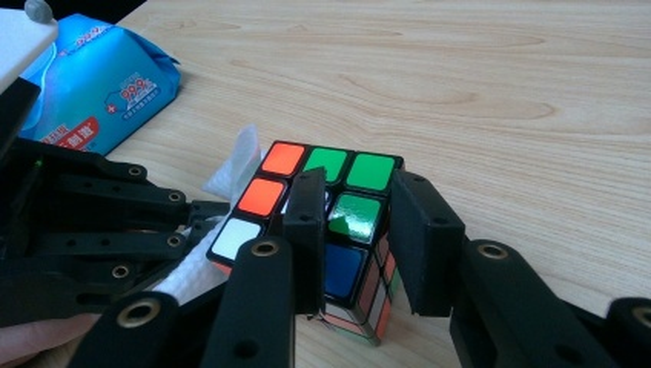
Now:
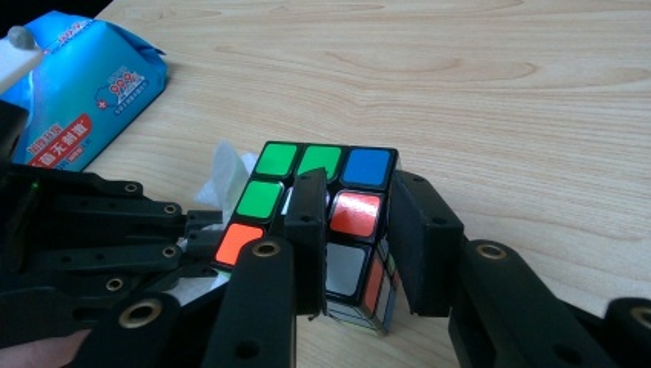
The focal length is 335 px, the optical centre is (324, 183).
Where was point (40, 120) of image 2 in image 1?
[48, 120]
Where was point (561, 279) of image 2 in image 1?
hidden
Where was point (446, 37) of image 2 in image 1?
[462, 70]
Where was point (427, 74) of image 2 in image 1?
[440, 106]
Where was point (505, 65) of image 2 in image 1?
[522, 104]
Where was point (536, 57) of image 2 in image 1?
[555, 99]
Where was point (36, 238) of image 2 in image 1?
moved
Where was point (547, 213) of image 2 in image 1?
[558, 267]
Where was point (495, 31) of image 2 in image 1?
[513, 68]
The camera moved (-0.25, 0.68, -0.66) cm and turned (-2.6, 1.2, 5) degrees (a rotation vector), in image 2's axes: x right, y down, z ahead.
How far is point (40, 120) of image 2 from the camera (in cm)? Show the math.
In image 1: (48, 120)
Lens distortion: small
Corrected for the turn = (48, 120) rotated by (2.6, -1.2, -5) degrees = (28, 128)
Parallax in x = 28 - 40 = -12 px
Pixels from centre = 28 - 324 = -296 px
Depth = (focal length * move right - pixels from centre * move ahead) / parallax = (335 * (-0.25) - (-296) * (-0.66)) / (-12) = (-83.75 - 195.36) / (-12) = -279.11 / (-12) = 23.3 cm
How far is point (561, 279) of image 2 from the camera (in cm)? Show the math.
In image 1: hidden, so can't triangulate
Estimated depth ~ 13.0 cm
